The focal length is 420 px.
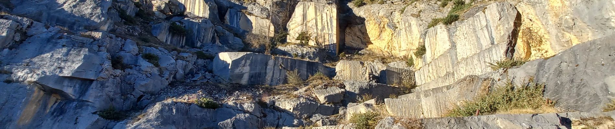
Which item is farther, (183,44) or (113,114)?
(183,44)

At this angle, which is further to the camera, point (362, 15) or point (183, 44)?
point (362, 15)

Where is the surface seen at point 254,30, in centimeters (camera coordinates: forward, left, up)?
(2358, 295, 190)

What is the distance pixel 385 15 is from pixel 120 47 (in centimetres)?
1337

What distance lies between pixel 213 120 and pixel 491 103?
837 cm

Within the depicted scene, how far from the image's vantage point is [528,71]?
11008 mm

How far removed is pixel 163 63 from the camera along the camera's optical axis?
1656cm

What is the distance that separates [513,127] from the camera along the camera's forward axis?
27.0 ft

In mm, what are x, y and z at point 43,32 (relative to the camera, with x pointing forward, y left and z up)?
(15102, 9489, 1156)

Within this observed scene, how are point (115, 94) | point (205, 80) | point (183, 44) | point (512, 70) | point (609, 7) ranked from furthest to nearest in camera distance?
point (183, 44) → point (205, 80) → point (115, 94) → point (512, 70) → point (609, 7)

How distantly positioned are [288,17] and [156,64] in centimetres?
1038

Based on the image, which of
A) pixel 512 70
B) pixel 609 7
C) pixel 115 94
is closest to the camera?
pixel 609 7

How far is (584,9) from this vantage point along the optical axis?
34.2 feet

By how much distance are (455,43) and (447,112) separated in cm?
544

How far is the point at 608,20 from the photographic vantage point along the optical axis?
9586mm

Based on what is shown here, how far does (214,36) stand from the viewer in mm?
21422

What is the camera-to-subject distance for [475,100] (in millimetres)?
11016

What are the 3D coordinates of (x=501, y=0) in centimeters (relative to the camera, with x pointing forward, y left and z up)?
(1471, -680, 224)

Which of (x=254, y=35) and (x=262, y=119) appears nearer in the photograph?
(x=262, y=119)

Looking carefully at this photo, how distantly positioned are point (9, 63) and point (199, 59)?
688 cm

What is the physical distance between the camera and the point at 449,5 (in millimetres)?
19344

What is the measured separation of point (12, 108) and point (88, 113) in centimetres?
203

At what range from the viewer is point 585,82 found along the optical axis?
9320 mm
